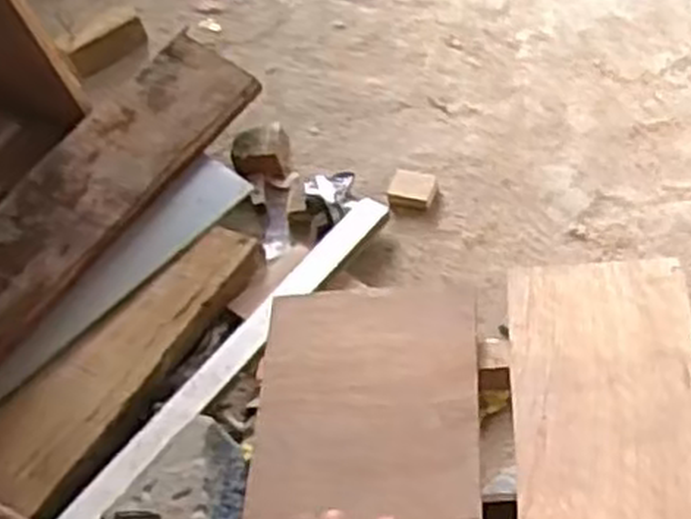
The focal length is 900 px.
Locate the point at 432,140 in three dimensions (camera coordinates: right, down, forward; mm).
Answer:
(117, -152, 1191)

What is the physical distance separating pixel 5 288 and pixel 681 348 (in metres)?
0.722

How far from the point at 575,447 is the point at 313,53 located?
2.785 feet

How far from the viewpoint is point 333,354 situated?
76.4 cm

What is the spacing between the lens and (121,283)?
1.076 m

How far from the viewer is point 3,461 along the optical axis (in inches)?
37.02

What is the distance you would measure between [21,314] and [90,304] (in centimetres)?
6.7

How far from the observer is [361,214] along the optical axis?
1.087 meters

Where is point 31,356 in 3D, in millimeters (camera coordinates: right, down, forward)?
(-318, 107, 1013)

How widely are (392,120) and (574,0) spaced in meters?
0.328

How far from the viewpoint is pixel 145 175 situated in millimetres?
1140

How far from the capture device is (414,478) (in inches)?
25.96

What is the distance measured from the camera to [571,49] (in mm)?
1228

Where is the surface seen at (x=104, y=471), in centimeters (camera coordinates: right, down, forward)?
(-22.8, 20.9, 91.8)

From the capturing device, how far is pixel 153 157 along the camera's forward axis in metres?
1.149

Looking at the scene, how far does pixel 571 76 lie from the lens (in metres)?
1.196
